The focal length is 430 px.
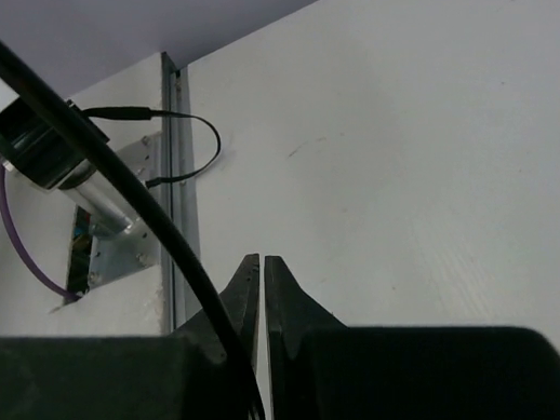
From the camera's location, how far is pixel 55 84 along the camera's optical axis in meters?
0.67

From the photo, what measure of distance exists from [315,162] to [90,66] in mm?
440

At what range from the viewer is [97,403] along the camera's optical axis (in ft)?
0.11

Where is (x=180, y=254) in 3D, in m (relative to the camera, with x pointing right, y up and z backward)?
(-0.017, -0.008, -0.073)

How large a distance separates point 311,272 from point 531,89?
0.25 m

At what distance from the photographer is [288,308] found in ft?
0.32

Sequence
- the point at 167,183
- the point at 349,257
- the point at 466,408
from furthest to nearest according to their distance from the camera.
the point at 167,183 > the point at 349,257 > the point at 466,408

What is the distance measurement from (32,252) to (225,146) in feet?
0.90

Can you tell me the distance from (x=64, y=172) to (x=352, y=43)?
349mm

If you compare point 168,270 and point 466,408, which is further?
point 168,270

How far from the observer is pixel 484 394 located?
3.5 cm

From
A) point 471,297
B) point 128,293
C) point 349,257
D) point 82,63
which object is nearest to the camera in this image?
point 471,297

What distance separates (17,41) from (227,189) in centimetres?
42.9

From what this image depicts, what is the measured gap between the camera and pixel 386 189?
0.38 meters

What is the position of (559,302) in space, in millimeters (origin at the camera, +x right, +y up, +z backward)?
(180, -60, -278)

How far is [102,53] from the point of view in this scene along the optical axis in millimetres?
637

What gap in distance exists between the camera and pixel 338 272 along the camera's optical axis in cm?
34.8

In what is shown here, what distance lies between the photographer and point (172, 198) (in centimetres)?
47.1

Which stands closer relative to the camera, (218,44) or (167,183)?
(167,183)

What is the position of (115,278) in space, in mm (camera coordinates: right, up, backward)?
(-169, -70, -432)

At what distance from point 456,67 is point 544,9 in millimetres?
104

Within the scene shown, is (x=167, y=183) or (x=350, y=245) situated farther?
(x=167, y=183)

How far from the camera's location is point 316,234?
37.6 cm
